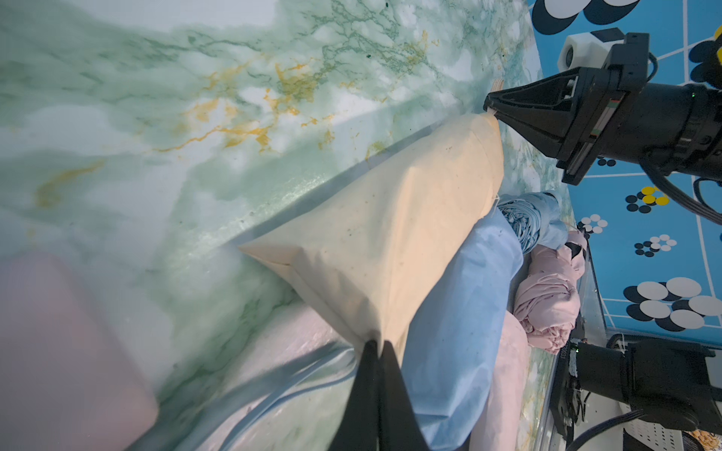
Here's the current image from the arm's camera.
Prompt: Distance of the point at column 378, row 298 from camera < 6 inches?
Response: yes

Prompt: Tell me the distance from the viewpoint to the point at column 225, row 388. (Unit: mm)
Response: 99 millimeters

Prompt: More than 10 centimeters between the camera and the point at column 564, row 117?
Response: yes

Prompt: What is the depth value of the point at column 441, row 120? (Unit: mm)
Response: 224 millimeters

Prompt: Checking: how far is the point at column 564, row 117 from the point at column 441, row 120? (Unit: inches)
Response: 3.7 inches

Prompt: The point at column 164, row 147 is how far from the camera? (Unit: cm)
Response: 9.3 centimeters

